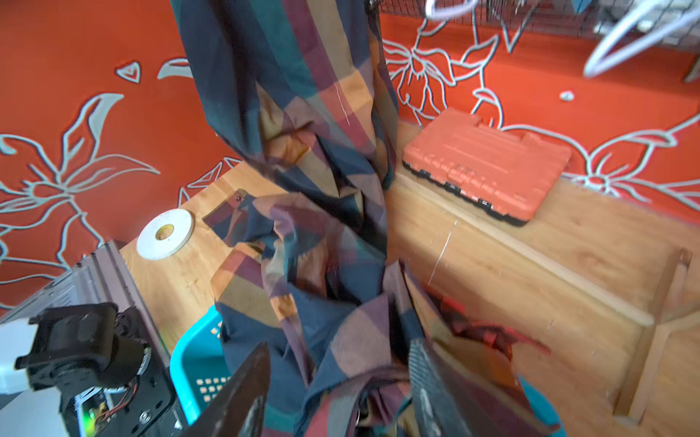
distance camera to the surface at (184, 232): 0.545 m
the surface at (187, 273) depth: 0.491 m
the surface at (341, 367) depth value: 0.237 m
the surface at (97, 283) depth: 0.508 m
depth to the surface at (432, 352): 0.084 m
